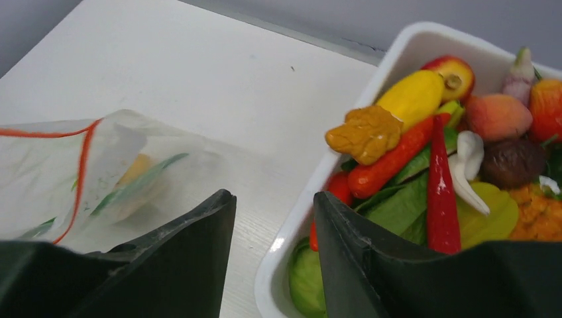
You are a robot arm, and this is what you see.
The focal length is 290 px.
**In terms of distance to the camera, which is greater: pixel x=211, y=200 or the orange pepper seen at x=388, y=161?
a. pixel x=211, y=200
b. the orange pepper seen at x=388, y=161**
b. the orange pepper seen at x=388, y=161

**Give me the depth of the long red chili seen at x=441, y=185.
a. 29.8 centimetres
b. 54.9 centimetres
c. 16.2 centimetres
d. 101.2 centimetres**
a. 29.8 centimetres

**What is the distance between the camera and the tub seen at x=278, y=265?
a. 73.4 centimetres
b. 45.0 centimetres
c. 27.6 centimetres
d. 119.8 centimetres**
c. 27.6 centimetres

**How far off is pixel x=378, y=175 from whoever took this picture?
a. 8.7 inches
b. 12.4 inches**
b. 12.4 inches

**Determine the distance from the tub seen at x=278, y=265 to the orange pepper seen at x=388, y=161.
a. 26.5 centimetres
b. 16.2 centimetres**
b. 16.2 centimetres

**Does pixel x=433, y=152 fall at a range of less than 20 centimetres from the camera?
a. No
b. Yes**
a. No

